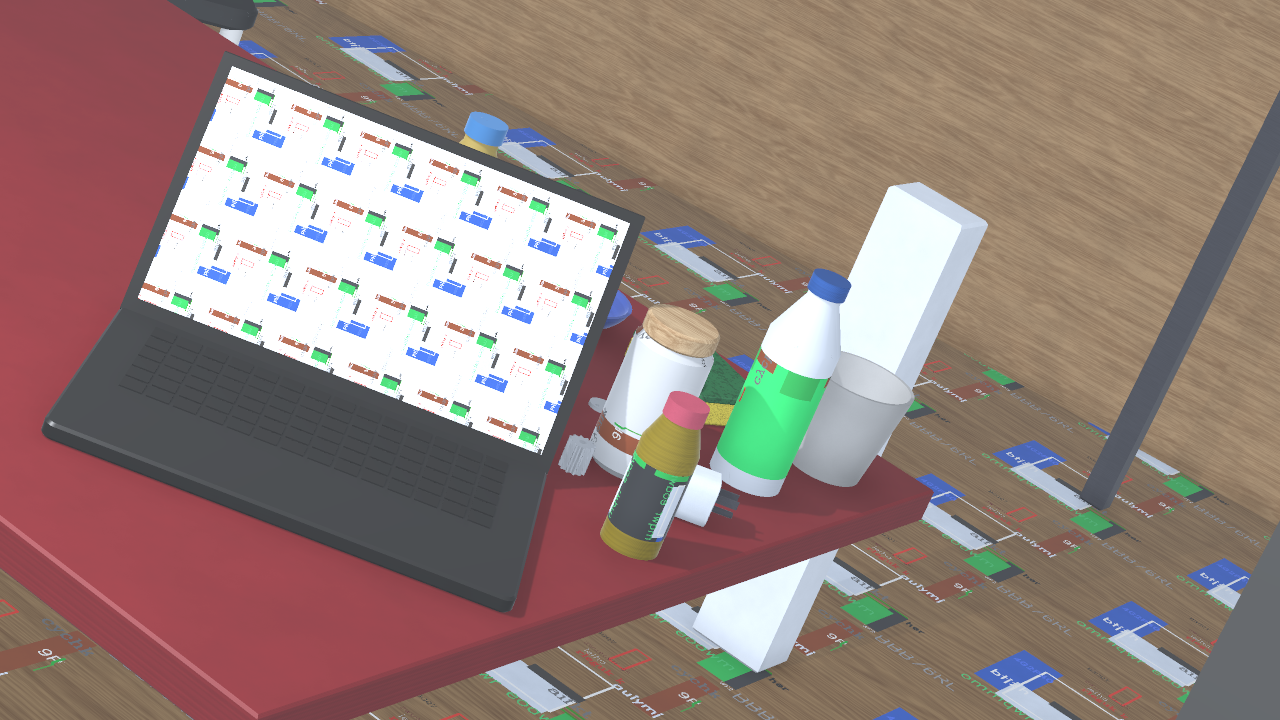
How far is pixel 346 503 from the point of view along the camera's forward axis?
1933mm

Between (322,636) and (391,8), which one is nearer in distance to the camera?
(322,636)

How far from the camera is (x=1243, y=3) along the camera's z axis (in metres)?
4.823

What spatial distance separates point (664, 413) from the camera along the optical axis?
2028mm

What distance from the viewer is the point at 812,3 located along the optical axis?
5142mm

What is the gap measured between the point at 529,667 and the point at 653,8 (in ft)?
6.643

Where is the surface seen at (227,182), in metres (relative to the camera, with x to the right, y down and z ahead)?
(-0.291, -0.125, 2.093)

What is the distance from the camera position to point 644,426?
2144 millimetres

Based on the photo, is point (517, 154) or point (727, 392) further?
point (517, 154)

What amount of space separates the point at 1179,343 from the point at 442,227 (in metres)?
2.672

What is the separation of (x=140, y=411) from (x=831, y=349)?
1.759 ft

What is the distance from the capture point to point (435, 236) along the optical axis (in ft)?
6.909

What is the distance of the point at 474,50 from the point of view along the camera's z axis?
544.1 centimetres

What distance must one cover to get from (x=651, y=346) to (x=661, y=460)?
131mm

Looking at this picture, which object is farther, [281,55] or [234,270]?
[281,55]

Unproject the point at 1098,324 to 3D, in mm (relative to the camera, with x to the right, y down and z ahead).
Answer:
(777, -60, 5028)

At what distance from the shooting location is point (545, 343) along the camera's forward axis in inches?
82.95
